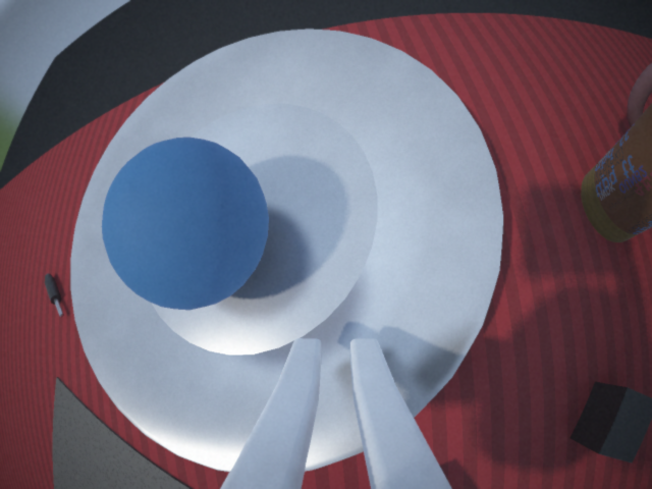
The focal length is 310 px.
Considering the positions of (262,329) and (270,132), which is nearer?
(262,329)

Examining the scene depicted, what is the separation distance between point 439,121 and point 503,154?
4.2 centimetres

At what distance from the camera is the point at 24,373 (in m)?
0.17

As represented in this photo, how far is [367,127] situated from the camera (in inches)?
5.99

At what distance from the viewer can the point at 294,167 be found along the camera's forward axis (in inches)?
6.19

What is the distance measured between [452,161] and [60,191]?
1.076 ft

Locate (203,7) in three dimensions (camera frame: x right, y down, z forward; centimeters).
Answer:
(-103.5, -199.8, 191.3)

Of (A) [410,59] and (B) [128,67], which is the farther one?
(B) [128,67]

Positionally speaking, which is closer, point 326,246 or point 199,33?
point 326,246

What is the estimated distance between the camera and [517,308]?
11.9cm

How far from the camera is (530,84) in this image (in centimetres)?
14.7

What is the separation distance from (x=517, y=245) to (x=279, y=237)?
4.52 inches

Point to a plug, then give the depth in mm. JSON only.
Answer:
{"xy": [53, 292], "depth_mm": 173}

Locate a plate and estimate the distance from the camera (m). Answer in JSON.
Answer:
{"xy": [334, 254], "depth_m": 0.140}

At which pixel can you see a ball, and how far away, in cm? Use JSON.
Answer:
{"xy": [184, 223], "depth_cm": 8.7}

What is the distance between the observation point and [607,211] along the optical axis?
0.339ft

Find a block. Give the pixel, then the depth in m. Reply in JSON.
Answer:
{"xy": [611, 420], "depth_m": 0.073}

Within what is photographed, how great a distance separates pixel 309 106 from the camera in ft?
0.55

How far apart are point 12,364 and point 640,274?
51.2 centimetres

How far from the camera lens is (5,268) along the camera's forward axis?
221mm

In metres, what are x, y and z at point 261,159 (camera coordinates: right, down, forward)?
(-0.036, -0.047, 0.163)
